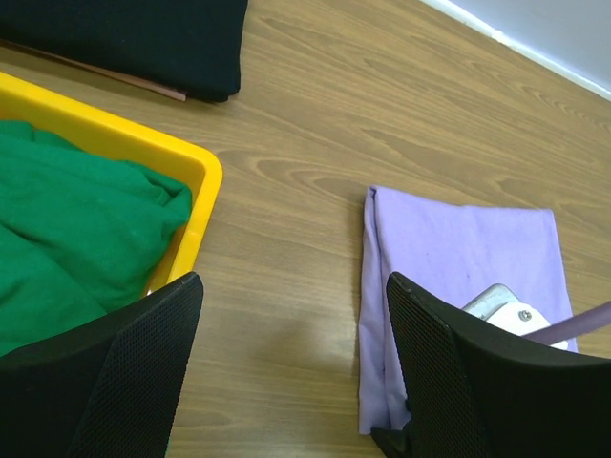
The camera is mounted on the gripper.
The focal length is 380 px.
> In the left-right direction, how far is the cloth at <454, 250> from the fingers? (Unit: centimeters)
15.9 cm right
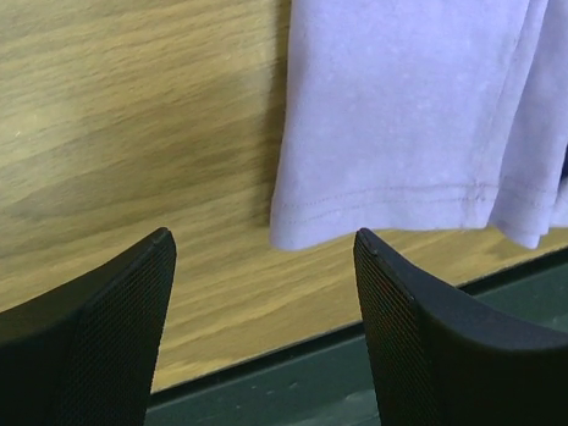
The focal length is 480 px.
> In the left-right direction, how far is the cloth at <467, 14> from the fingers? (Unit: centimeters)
7.6 cm right
